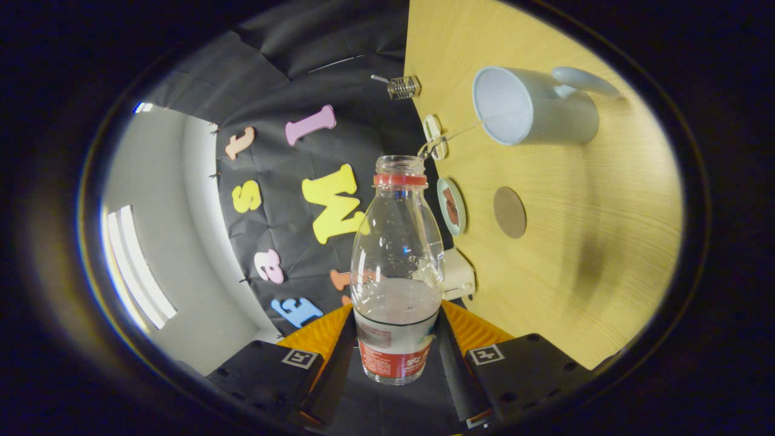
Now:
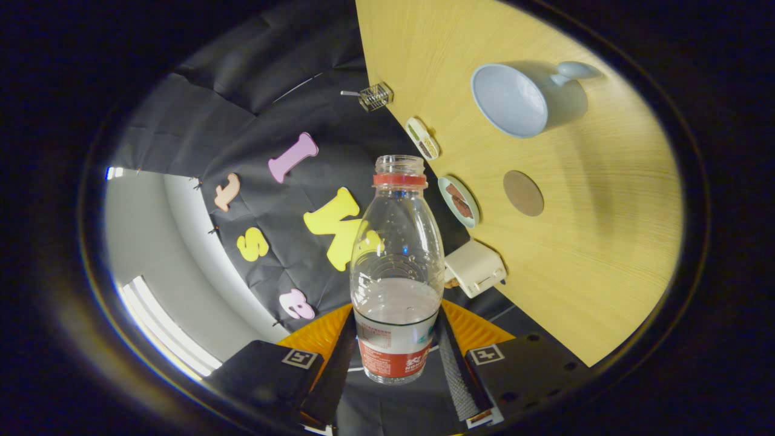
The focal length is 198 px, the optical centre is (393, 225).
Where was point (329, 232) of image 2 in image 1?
[321, 203]
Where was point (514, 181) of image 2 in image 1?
[504, 198]
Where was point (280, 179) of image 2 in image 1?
[291, 142]
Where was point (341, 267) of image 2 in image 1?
[323, 240]
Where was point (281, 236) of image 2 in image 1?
[275, 195]
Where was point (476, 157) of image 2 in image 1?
[477, 166]
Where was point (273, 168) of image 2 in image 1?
[289, 131]
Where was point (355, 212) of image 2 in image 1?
[351, 190]
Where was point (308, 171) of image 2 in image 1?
[320, 141]
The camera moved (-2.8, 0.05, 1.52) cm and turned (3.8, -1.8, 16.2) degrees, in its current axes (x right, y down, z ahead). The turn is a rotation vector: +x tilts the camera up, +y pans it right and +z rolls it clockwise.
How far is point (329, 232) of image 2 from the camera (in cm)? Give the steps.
Same point in image 1: (321, 203)
Lens distortion: small
Corrected for the turn = (321, 203) rotated by (-3.8, 1.8, -16.2) degrees = (327, 236)
Parallax in y = 236 - 232 = 4 px, too small to triangulate
Estimated depth ~ 90.3 cm
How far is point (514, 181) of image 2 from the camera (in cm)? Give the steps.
Same point in image 1: (504, 198)
Lens distortion: too large to triangulate
Estimated depth ~ 30.7 cm
